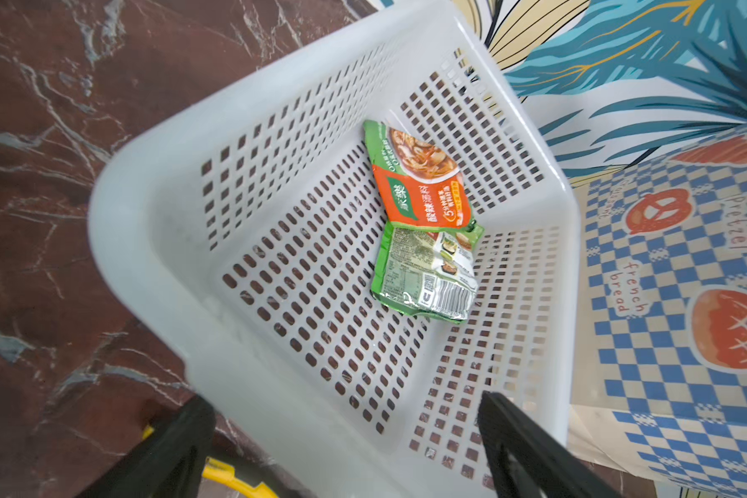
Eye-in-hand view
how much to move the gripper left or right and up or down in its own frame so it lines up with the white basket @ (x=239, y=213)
0.068 m to the left; 0.025 m up
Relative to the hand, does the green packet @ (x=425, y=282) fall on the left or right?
right
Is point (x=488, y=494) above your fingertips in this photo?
no
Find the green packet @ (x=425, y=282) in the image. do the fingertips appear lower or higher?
lower
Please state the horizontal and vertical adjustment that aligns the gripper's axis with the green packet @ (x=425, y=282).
0.075 m to the right; 0.060 m down
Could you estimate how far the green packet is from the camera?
0.264 m
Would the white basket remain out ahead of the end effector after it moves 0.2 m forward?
no
